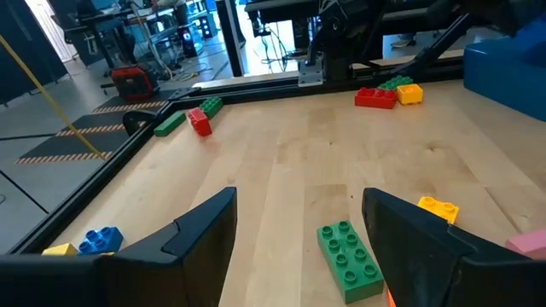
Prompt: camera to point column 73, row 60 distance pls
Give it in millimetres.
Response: 4362 mm

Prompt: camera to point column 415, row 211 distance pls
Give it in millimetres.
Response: 81 mm

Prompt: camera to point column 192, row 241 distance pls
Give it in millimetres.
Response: 66 mm

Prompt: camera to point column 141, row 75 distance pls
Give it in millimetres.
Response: 3346 mm

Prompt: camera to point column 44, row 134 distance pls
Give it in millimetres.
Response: 3094 mm

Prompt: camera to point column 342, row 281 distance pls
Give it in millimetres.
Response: 210 mm

